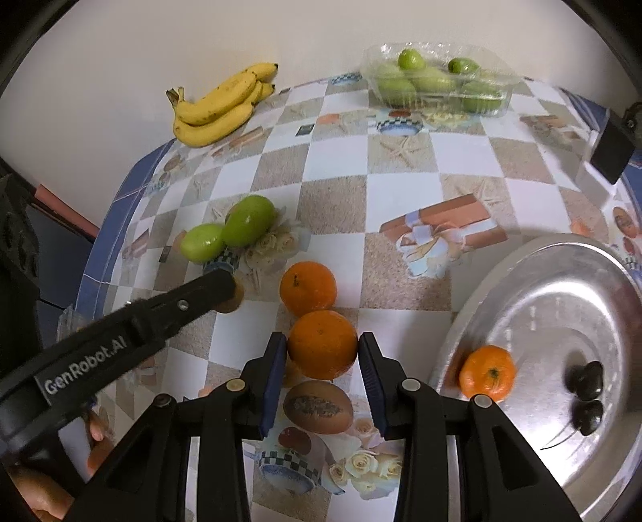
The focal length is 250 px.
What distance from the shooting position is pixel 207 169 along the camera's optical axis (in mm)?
311

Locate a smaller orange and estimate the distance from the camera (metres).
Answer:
[488, 374], 0.104 metres

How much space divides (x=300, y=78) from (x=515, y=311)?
44.5 cm

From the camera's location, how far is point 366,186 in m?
0.204

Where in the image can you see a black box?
(610, 151)

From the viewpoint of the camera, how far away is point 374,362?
9.3 centimetres

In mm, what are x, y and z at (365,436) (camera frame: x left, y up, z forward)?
(-30, -107, 138)

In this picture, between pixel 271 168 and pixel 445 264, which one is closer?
pixel 445 264

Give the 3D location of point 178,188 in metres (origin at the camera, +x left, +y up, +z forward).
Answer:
(0.225, 0.140, 0.327)

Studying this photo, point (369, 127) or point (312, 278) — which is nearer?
point (312, 278)

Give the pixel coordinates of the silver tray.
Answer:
(561, 304)

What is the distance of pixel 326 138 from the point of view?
9.63 inches

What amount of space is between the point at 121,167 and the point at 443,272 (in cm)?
88.6

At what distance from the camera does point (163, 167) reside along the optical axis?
0.394 meters

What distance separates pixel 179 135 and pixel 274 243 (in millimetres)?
327

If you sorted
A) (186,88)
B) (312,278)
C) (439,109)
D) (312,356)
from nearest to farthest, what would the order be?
(312,356) → (312,278) → (439,109) → (186,88)

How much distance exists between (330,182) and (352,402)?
0.187 metres

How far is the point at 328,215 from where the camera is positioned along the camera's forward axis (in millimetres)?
208

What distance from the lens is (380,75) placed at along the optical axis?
199 millimetres

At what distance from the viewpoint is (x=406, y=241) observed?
0.176m
